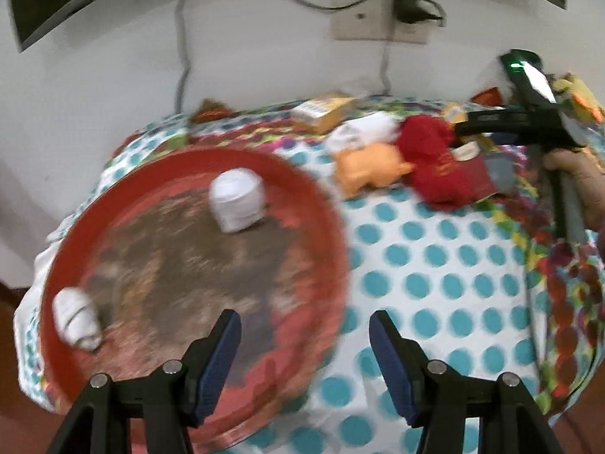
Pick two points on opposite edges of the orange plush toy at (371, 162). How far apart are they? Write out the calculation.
True span ≈ 4.4 cm
Opposite edges: (366, 146), (380, 187)
Span in pixels = √((380 − 366)² + (187 − 146)²) = 43 px
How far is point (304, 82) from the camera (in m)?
0.402
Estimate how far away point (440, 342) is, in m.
0.177
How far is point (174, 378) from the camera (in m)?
0.067
